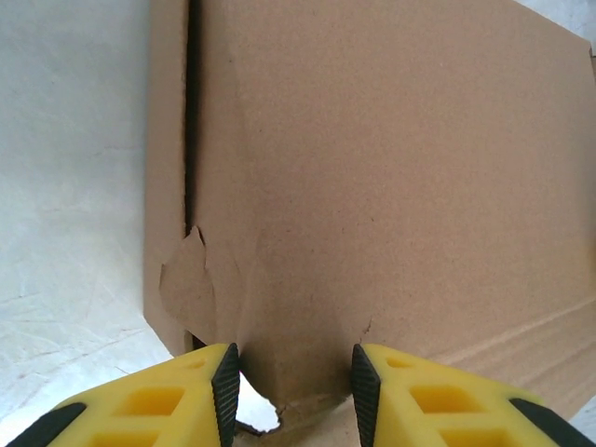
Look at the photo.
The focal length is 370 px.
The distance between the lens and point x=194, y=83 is 11.9 centimeters.
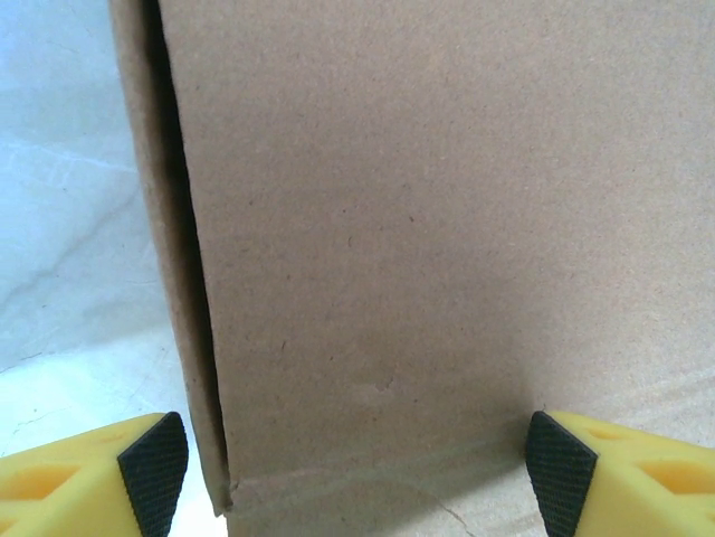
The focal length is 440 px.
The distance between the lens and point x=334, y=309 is 8.1 centimeters.
